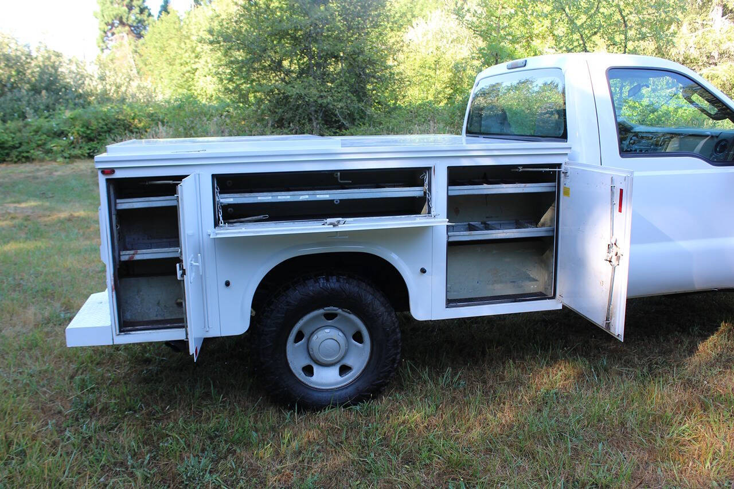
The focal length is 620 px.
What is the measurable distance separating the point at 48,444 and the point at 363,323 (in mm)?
1912

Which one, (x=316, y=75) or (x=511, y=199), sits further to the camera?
(x=316, y=75)

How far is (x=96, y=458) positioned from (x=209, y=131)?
12940mm

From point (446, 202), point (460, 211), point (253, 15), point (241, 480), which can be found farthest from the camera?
point (253, 15)

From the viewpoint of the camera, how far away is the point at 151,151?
350 cm

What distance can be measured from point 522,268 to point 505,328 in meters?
0.91

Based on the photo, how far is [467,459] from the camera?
10.8 feet

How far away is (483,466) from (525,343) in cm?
178

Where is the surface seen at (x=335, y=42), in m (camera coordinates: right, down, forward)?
(-0.74, -4.70, 14.38)

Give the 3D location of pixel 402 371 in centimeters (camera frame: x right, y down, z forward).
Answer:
(25, 90, 436)

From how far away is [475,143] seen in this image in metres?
4.12

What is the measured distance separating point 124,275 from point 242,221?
783 mm

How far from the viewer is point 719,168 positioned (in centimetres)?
424

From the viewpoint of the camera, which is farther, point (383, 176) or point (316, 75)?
point (316, 75)

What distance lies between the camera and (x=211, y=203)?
351 cm

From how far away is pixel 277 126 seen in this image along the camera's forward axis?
50.0 feet

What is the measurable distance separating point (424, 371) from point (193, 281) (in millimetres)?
1821

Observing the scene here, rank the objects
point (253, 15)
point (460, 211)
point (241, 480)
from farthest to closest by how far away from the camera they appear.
point (253, 15) → point (460, 211) → point (241, 480)

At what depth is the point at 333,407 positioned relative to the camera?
381cm

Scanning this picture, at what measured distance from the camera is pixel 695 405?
3.82 m

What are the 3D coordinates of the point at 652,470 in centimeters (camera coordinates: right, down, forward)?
(149, 118, 324)

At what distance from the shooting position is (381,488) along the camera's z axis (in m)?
3.12
